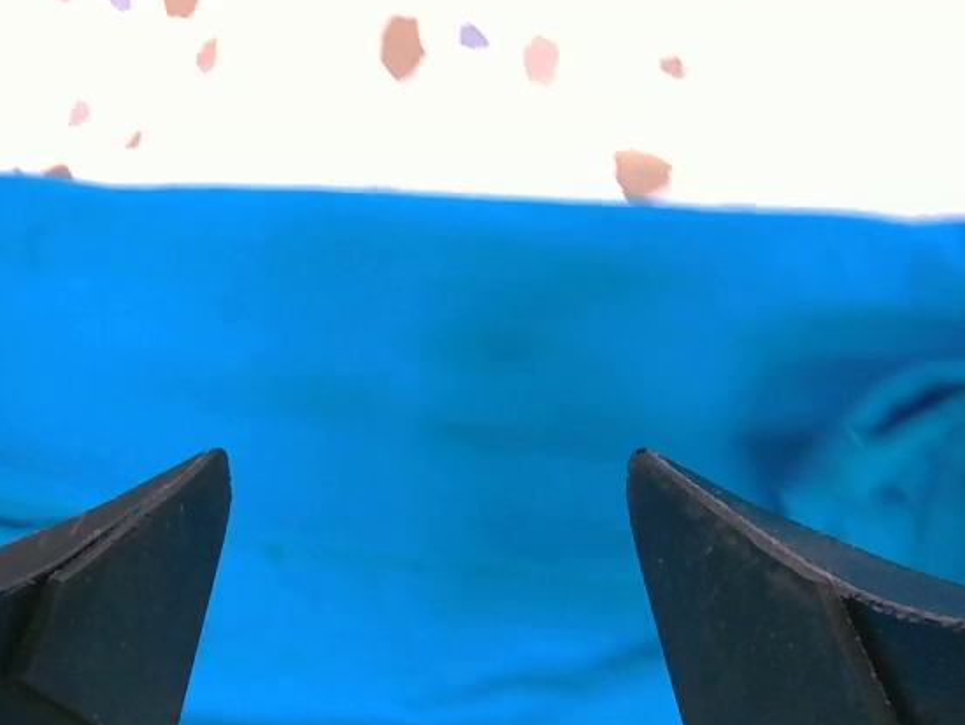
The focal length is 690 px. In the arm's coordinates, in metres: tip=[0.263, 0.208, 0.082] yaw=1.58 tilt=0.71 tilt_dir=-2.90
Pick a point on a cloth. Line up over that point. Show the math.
Cloth: at (428, 380)
Spot straight below the gripper: (473, 401)
Error right in the image ≈ -0.014 m
Error up in the image ≈ 0.007 m
Image right, in the arm's axes = (cos(yaw), sin(yaw)) = (cos(1.58), sin(1.58)) = (-0.009, 1.000)
Image up, in the arm's axes = (-sin(yaw), cos(yaw)) = (-1.000, -0.009)
Move = error right × image right + error up × image up = -0.014 × (-0.009, 1.000) + 0.007 × (-1.000, -0.009) = (-0.007, -0.014) m
Goal = tip + move = (0.263, 0.208) + (-0.007, -0.014) = (0.256, 0.194) m
Distance to move = √((-0.007)² + (-0.014)²) = 0.016 m
Lined up already (within 0.02 m)? 0.016 < 0.02, so yes
